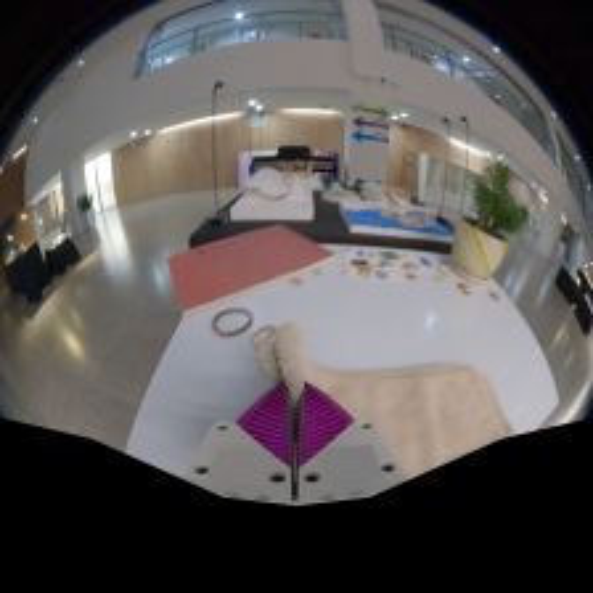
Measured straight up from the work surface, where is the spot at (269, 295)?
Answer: 0.0 centimeters.
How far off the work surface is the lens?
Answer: 26.8 centimeters.
